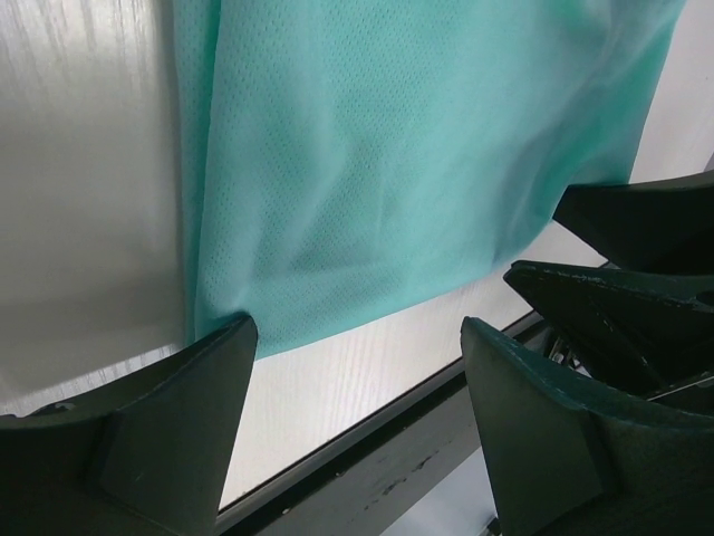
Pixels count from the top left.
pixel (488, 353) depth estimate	5 inches
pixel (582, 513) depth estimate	3 inches
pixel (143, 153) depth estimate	4 inches
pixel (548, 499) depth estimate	3 inches
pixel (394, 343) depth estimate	9 inches
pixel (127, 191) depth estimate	4 inches
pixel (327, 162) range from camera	5 inches
